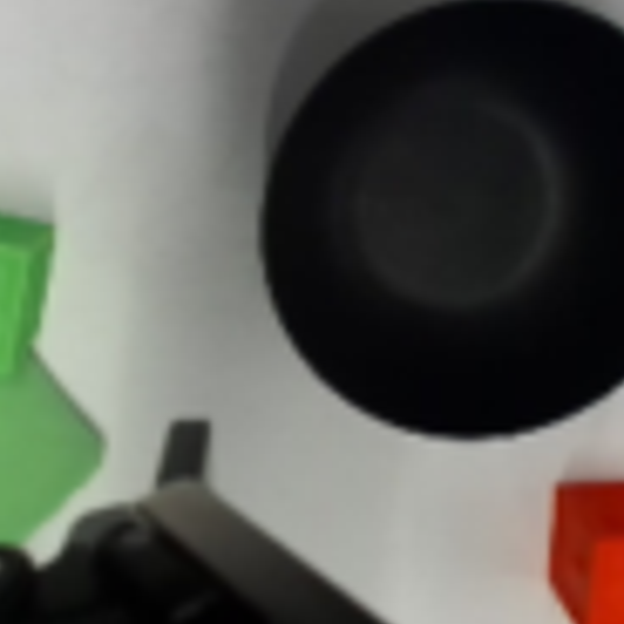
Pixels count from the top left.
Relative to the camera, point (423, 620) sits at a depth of 44.1 cm.
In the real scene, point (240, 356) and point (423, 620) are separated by 17.9 cm, point to point.
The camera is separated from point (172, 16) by 35.8 cm.
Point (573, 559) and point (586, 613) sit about 2.5 cm from each other.
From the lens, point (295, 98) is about 37.0 cm away.
